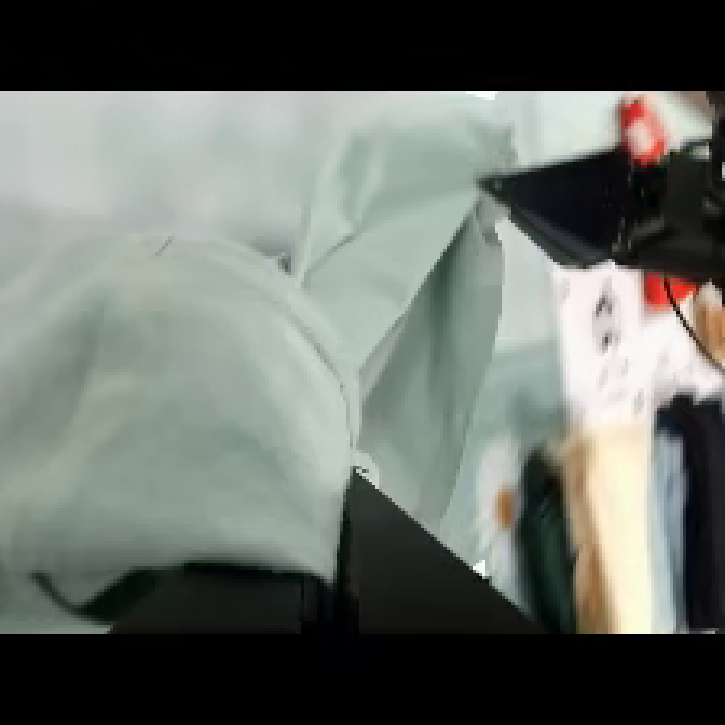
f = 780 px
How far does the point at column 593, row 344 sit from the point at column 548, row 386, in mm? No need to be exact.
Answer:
The actual distance between the point at column 548, row 386 and the point at column 593, row 344 is close to 169 millimeters.
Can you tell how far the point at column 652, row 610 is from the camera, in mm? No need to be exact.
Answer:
The camera's distance to the point at column 652, row 610 comes out to 821 millimeters.
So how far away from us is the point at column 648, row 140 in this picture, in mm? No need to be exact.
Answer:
The depth of the point at column 648, row 140 is 1207 millimeters.
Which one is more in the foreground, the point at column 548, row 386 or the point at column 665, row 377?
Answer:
In the depth comparison of the point at column 548, row 386 and the point at column 665, row 377, the closer one is the point at column 548, row 386.
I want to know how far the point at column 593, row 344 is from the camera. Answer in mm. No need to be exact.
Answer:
The distance from the camera to the point at column 593, row 344 is 950 millimeters.
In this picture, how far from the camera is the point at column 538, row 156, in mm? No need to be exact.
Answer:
The picture puts the point at column 538, row 156 at a depth of 891 millimeters.
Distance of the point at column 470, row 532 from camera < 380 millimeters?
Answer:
no
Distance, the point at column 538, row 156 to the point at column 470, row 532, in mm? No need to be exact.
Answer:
Straight-line distance, the point at column 538, row 156 to the point at column 470, row 532: 467 millimeters.
